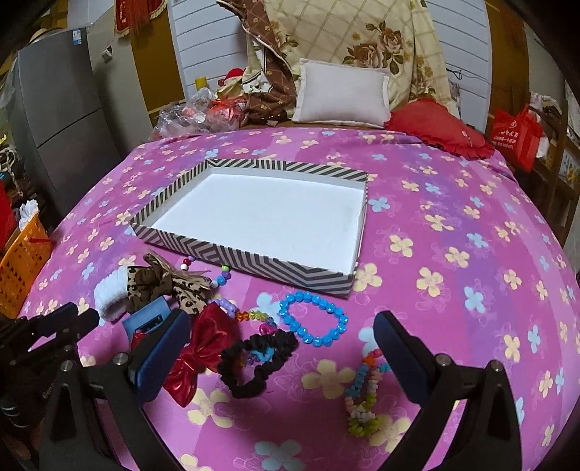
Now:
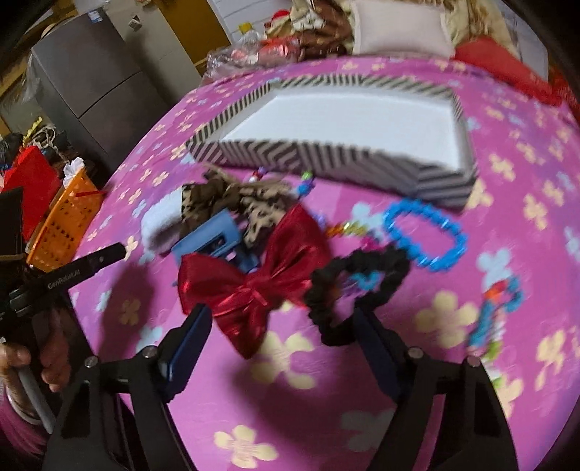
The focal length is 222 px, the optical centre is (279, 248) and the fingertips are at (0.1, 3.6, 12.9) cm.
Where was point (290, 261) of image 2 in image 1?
[207, 342]
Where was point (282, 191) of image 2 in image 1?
[204, 286]
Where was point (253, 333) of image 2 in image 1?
[186, 389]
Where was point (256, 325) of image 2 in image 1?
[188, 384]
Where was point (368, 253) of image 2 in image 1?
[263, 336]
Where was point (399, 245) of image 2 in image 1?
[290, 327]
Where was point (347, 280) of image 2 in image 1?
[249, 355]
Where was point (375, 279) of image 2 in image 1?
[270, 353]
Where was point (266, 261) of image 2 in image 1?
[192, 340]
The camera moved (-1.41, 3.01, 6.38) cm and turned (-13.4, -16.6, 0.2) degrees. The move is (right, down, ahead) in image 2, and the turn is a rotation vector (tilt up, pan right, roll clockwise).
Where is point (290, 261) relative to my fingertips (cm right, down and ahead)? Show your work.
In image 1: (207, 342)
Lens distortion: too large to triangulate
Depth ≈ 13.9 cm
Right of the camera = (x - centre x) * depth / focal length = (290 - 279) * 13.9 / 222 = 0.7 cm
Down from the camera = (y - centre y) * depth / focal length = (261 - 248) * 13.9 / 222 = 0.8 cm
From the fingertips = (right, down, depth) - fingertips = (0.7, 0.8, 13.9) - (0.1, 3.6, 12.9) = (0.6, -2.8, 1.0) cm
Between the fingers? no
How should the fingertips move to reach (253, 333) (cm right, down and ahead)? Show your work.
In image 1: (186, 389)
Lens distortion: too large to triangulate
Depth ≈ 14.1 cm
Right of the camera ≈ -1.7 cm
Down from the camera ≈ 5.7 cm
From the fingertips = (right, down, depth) - fingertips = (-1.7, 5.7, 14.1) - (0.1, 3.6, 12.9) = (-1.8, 2.1, 1.2) cm
Between the fingers? no
